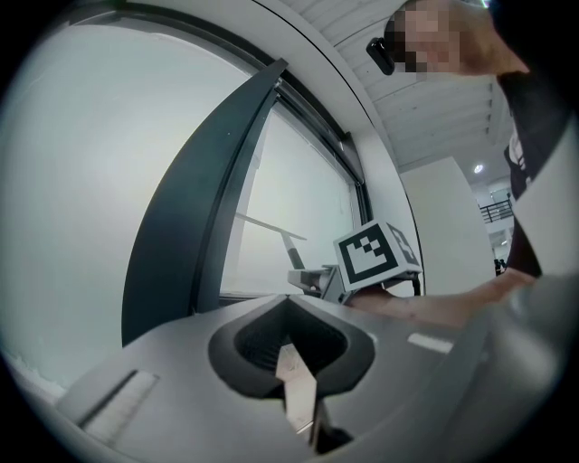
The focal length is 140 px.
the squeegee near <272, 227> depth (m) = 0.374
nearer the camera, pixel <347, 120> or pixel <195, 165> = pixel <195, 165>
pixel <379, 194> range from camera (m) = 0.846
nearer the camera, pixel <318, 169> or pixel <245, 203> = pixel <245, 203>
